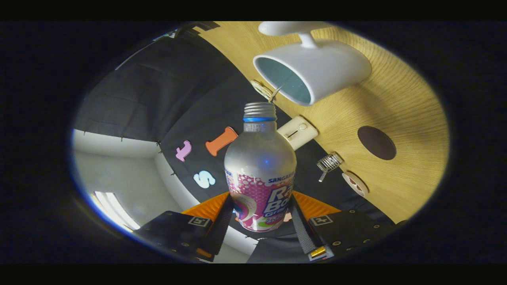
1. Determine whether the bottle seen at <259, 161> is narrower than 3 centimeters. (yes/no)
No.
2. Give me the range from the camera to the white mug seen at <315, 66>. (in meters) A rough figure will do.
Approx. 0.06 meters.
